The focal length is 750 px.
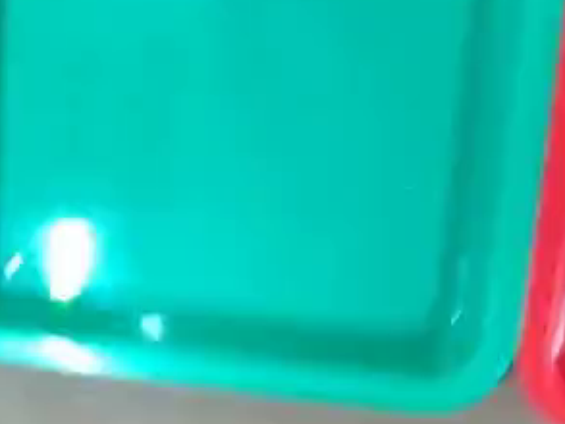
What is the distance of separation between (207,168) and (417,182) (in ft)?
0.302

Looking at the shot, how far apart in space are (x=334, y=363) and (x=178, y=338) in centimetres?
6.8

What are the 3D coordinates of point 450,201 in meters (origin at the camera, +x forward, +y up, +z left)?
(0.318, 0.005, -0.072)

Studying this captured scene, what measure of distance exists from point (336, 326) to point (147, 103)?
12.7cm

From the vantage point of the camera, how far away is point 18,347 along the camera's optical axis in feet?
1.064

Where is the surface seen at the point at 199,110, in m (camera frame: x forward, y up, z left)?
(0.339, 0.043, 0.034)

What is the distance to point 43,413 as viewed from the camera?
1.185 ft

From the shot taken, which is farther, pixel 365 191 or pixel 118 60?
pixel 118 60

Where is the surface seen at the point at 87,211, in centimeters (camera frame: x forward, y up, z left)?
(35.2, -0.1, 8.5)

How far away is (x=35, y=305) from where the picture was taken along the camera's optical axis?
35.0 cm

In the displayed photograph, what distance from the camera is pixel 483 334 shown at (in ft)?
0.963

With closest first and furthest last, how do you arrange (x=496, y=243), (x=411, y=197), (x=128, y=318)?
(x=496, y=243)
(x=411, y=197)
(x=128, y=318)

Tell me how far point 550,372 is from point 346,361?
84 millimetres

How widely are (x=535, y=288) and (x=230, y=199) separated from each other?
0.450 ft

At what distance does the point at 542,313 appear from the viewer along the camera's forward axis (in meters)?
0.285

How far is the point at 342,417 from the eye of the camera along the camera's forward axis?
0.332 meters

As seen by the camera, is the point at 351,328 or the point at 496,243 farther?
the point at 351,328

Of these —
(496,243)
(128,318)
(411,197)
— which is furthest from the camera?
(128,318)

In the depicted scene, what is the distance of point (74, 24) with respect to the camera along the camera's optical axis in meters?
0.350

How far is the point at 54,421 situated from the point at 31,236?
8.7 centimetres

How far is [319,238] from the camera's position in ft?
1.083

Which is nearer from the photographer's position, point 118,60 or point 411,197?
point 411,197

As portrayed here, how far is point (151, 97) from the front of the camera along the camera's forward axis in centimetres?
34.4
